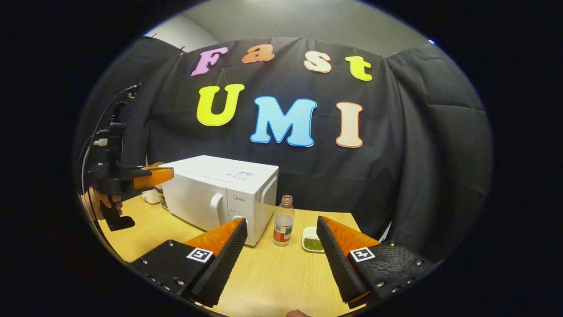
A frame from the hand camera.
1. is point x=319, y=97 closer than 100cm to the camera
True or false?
true
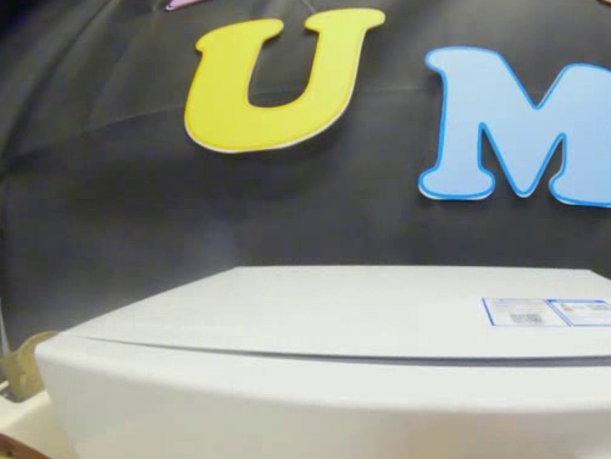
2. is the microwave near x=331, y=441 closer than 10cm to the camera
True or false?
false
